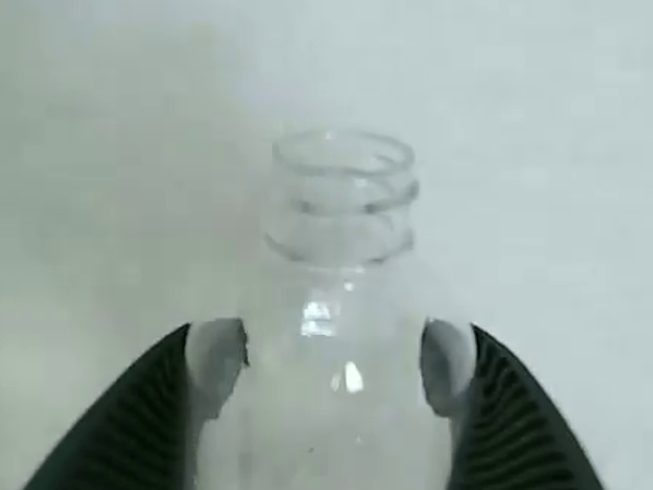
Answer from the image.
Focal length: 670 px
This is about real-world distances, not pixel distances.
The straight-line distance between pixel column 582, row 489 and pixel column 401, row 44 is 8.7 cm.
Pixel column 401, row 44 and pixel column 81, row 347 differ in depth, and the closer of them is pixel column 401, row 44.
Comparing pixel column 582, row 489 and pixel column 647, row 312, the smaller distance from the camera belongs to pixel column 582, row 489.
